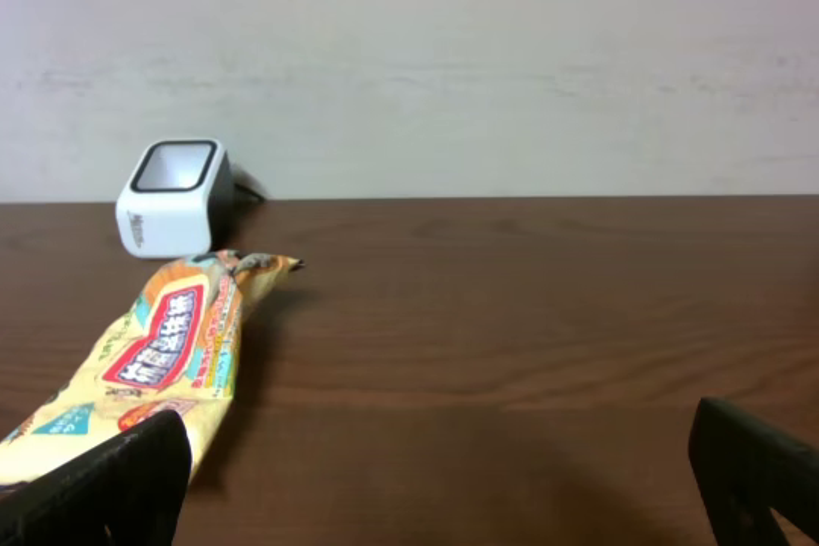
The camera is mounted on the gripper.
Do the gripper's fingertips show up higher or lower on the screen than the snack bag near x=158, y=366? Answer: lower
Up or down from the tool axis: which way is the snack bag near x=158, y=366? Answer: down
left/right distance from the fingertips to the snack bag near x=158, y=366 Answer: left: 17.0 cm
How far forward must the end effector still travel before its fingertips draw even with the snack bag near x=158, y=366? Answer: about 18.0 cm
